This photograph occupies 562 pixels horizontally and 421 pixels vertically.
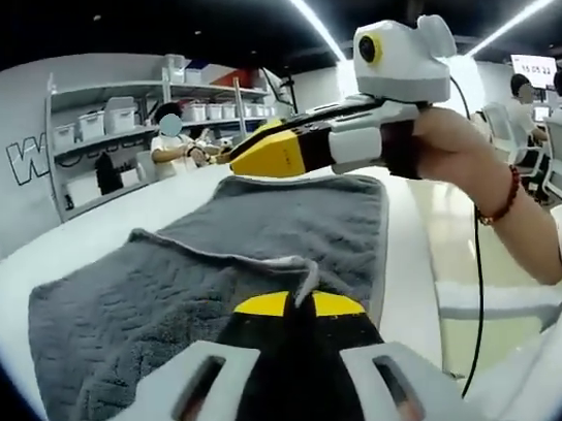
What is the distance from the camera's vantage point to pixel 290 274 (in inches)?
6.61

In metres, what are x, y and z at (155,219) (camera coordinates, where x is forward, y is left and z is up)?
(0.407, 0.265, -0.022)

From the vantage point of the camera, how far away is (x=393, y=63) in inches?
4.19

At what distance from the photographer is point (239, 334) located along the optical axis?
0.07m

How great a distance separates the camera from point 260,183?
0.44 m

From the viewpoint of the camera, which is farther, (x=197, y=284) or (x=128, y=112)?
(x=128, y=112)

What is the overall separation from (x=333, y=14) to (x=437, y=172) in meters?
3.72

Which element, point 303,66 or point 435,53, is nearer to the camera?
point 435,53

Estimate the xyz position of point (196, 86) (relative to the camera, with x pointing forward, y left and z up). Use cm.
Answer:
(252.0, 120.8, 169.4)

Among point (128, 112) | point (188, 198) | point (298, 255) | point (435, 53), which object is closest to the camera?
point (435, 53)

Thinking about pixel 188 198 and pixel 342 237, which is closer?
pixel 342 237

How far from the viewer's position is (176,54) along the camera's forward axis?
2521 millimetres

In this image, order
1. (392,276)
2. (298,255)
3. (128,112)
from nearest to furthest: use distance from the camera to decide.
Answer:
1. (392,276)
2. (298,255)
3. (128,112)

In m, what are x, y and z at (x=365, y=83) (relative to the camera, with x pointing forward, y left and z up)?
(0.150, -0.069, 0.106)

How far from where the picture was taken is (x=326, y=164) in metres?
0.13

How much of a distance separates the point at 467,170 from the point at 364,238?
12.3 centimetres

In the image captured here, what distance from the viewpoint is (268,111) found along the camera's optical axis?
165.34 inches

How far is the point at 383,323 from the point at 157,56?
3.79m

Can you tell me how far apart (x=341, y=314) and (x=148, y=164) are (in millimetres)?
2019

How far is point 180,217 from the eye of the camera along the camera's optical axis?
390 mm

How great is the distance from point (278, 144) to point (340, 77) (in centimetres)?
513.5

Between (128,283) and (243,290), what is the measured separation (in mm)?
130

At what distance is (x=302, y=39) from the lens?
3123mm
